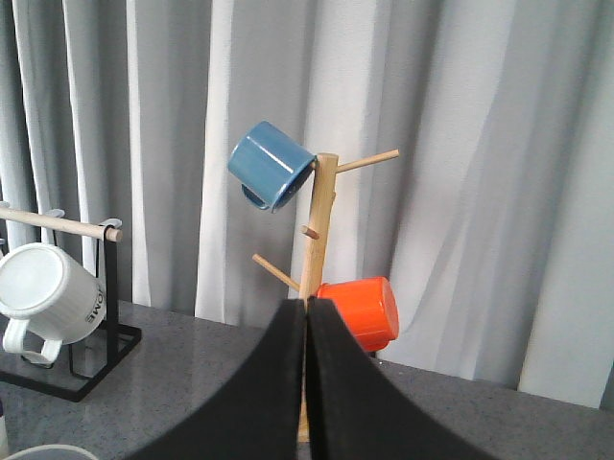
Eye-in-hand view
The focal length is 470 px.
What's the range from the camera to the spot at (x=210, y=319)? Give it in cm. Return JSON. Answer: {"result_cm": 69.3}
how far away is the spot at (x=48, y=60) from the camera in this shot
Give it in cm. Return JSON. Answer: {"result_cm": 65.9}
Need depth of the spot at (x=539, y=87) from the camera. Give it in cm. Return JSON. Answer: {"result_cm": 51.1}
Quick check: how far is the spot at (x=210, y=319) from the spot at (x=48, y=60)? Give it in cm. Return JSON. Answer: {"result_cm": 42.7}
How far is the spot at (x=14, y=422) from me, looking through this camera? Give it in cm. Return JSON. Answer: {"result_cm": 47.2}
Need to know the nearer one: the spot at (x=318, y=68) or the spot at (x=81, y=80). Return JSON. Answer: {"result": "spot at (x=318, y=68)"}
